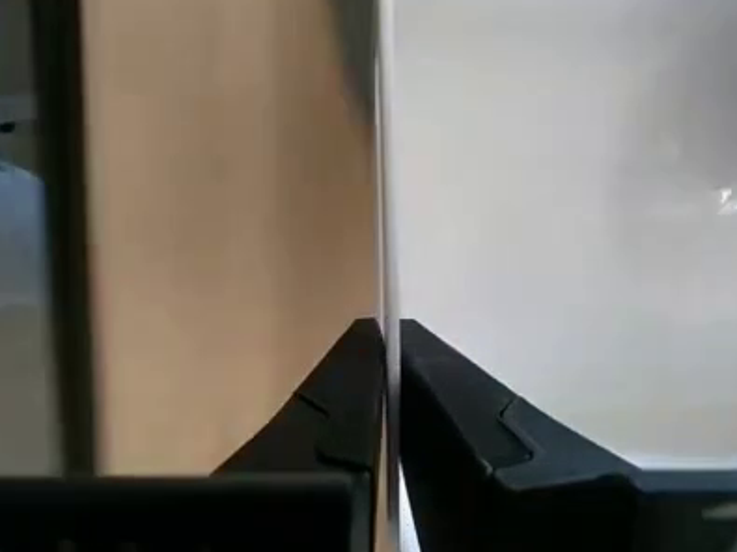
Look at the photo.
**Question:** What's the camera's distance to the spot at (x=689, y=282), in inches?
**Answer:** 7.2 in.

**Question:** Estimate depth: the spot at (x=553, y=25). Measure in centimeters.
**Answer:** The camera is 17.6 cm from the spot at (x=553, y=25).

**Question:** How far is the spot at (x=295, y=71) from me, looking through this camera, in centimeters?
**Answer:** 20.0 cm.

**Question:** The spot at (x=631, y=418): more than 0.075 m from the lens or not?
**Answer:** yep

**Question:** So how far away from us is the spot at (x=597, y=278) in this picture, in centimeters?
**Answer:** Depth: 18.1 cm.

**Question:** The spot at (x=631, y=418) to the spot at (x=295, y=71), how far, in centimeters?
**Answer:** 15.2 cm

